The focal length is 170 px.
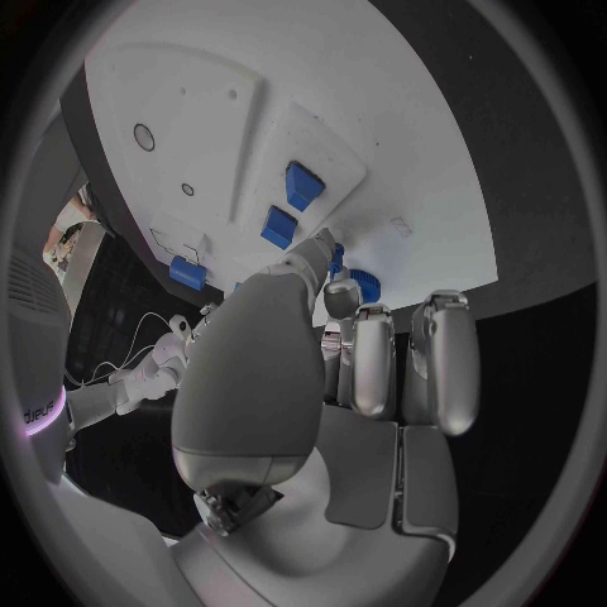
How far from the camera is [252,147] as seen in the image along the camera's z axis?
0.275ft

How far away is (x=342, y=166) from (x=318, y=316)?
0.741 feet

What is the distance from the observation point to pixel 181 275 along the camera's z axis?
22.2 centimetres

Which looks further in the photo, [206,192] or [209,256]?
[209,256]

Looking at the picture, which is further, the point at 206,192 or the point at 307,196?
the point at 206,192

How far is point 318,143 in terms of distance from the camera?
0.07 metres

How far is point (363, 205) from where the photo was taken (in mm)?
105

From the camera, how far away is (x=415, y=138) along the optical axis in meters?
0.06

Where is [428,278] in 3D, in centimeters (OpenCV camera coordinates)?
(12.8, -2.0, 14.7)

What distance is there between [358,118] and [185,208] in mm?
158

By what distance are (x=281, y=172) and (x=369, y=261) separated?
0.334ft

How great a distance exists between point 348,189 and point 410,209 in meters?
0.05

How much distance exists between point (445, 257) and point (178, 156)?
223 millimetres

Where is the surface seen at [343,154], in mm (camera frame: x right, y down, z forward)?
(20, -62, 75)

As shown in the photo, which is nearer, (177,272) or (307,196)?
(307,196)

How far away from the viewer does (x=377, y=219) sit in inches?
4.37

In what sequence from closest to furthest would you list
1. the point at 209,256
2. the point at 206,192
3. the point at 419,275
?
the point at 206,192 → the point at 419,275 → the point at 209,256

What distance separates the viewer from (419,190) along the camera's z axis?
8.2 cm

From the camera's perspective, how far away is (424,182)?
0.254 ft

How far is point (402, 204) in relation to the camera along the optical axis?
0.10 metres

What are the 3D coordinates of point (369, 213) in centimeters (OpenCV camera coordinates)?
(4.6, -5.1, 10.8)

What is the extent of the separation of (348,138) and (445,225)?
87 mm

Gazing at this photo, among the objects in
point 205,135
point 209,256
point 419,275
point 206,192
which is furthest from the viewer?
point 209,256
